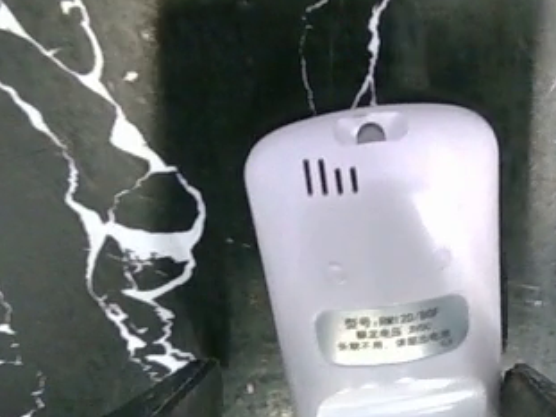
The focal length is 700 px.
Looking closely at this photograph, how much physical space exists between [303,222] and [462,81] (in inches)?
1.53

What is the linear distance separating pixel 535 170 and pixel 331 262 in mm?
45

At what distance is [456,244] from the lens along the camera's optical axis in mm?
118

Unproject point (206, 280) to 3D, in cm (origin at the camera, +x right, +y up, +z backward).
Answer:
(-1.4, -1.5, -14.7)

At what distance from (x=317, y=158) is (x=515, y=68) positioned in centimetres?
4.0

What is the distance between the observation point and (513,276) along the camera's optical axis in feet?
0.460

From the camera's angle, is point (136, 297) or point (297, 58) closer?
point (297, 58)

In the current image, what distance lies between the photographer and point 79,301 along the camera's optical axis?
5.95 inches

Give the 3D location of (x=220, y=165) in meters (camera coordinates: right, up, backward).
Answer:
(-0.010, 0.008, -0.136)

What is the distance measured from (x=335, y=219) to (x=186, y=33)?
0.136 feet

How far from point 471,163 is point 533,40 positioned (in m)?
0.026

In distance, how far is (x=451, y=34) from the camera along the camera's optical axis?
12.2 centimetres

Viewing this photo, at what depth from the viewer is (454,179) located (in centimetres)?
11.5

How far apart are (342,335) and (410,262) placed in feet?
0.061

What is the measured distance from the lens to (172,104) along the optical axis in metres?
0.132

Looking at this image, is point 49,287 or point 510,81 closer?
point 510,81

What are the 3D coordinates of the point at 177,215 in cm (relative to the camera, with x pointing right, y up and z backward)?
(-1.9, -0.2, -14.1)

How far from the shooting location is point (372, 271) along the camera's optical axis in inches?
4.68

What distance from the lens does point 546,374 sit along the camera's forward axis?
150 mm

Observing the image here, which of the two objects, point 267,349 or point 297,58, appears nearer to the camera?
point 297,58

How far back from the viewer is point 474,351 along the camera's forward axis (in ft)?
0.415
